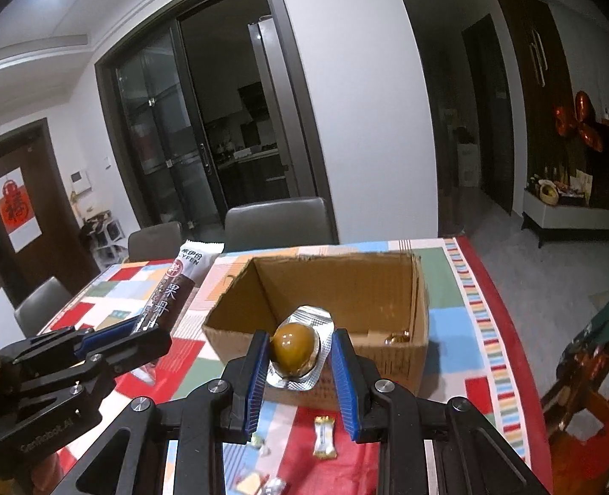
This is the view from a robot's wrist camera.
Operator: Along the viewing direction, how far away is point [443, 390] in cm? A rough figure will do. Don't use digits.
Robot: twenty-seven centimetres
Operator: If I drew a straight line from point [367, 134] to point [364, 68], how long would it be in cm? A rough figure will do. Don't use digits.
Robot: thirty-five centimetres
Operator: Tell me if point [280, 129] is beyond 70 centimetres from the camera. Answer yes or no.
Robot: yes
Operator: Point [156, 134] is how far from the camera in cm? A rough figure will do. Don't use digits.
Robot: one hundred fifty-seven centimetres
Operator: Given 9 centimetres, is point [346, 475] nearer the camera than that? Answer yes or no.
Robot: no
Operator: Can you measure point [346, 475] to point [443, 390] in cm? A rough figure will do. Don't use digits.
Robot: sixteen centimetres
